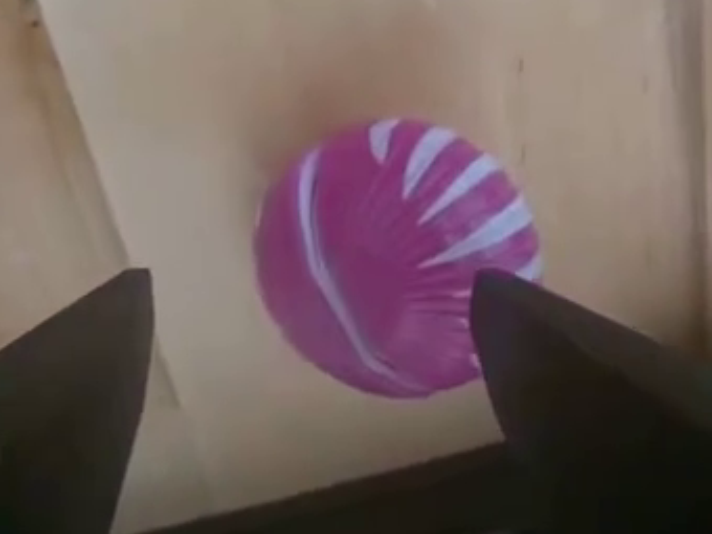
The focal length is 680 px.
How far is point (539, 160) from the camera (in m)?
0.16
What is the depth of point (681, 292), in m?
0.18
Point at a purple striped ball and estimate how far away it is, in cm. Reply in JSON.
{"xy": [396, 212], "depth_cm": 12.1}
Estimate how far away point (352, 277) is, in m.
0.12
